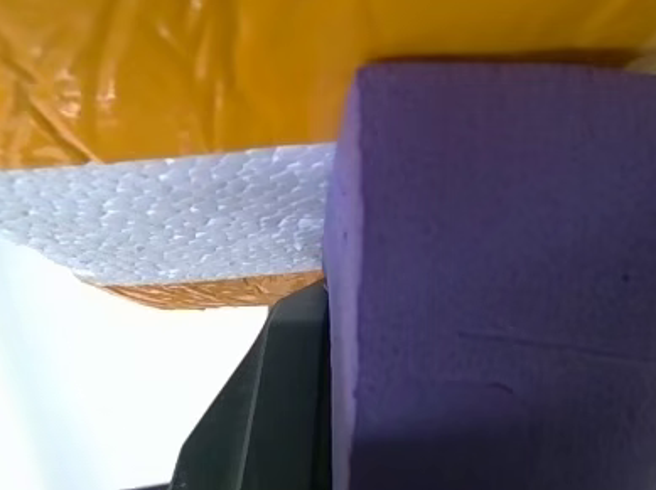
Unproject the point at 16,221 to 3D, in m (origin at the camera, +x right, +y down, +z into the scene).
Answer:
(-0.043, -0.003, 0.094)

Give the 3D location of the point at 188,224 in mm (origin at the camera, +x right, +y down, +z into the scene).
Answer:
(-20, -3, 95)

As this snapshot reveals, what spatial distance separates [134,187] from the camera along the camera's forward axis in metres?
0.08

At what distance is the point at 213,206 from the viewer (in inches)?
3.42

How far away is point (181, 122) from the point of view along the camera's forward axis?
6.9 cm

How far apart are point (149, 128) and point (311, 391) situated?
0.106 feet

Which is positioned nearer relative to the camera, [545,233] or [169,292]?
[545,233]

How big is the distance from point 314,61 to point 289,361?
0.105 ft

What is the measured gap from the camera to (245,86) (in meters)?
0.07

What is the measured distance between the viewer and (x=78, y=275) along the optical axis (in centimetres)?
12.1

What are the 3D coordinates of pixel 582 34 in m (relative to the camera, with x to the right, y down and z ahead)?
(0.023, -0.019, 0.060)

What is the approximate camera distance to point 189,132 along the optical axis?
0.07 metres

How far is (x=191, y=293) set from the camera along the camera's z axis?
0.14 metres

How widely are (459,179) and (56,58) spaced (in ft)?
0.13

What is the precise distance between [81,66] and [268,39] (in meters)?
0.02

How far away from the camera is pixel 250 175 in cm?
7.7

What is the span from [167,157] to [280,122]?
0.046 ft

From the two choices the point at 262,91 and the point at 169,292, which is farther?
the point at 169,292

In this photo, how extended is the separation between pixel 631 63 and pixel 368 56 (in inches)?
1.04

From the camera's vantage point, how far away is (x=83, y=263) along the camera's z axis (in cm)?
11.4
